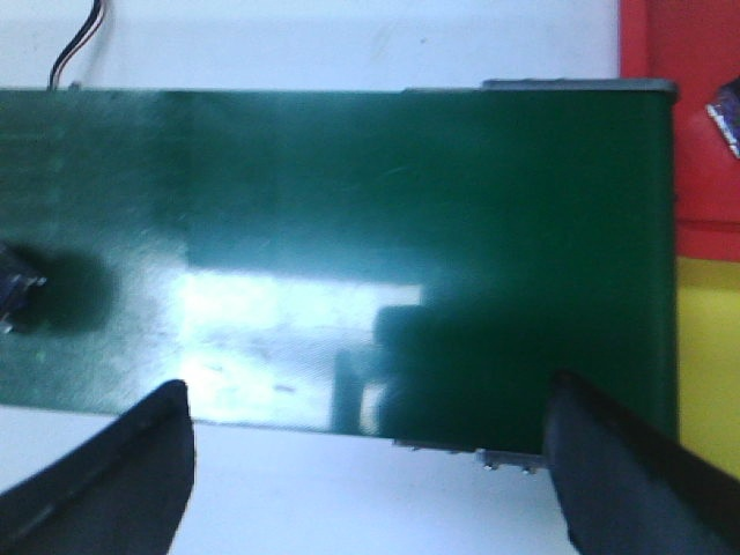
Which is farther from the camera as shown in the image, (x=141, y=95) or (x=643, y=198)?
(x=141, y=95)

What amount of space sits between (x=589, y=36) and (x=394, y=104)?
0.452 ft

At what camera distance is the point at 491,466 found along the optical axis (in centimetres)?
22.5

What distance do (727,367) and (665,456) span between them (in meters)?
0.240

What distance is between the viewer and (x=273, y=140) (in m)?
0.245

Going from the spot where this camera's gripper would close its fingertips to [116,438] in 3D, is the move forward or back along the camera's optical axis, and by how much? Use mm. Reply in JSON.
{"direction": "back", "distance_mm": 28}

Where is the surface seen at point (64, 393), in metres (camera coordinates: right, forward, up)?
(-0.127, 0.242, -0.055)

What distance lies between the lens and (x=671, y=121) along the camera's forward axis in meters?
0.234

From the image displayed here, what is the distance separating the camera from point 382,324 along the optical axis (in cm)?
23.2

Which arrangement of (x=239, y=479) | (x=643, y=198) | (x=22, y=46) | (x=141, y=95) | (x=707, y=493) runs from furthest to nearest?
(x=22, y=46) → (x=239, y=479) → (x=141, y=95) → (x=643, y=198) → (x=707, y=493)

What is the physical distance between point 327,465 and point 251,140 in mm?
168

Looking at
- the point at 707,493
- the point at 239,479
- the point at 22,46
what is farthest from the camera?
the point at 22,46

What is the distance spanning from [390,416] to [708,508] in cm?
16.5

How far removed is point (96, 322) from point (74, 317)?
10mm

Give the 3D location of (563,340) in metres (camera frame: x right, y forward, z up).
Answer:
(0.078, 0.225, -0.030)

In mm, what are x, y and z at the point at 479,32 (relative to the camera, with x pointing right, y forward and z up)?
(62, 314, 127)

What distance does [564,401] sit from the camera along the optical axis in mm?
104

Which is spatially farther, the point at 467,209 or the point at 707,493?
the point at 467,209

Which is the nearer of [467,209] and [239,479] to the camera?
[467,209]

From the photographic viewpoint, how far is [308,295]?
23.7 cm

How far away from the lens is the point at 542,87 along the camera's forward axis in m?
0.236

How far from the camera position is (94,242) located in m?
0.248

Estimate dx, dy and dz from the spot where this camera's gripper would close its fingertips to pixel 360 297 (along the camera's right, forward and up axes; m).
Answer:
(-0.006, 0.118, 0.018)

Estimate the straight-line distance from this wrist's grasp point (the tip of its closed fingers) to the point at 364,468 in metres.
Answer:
0.192

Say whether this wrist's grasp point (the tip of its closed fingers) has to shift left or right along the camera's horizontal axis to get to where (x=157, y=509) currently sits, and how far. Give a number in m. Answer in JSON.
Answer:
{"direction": "left", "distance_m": 0.038}

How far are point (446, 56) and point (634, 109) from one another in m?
0.116

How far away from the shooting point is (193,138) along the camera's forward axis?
0.248 metres
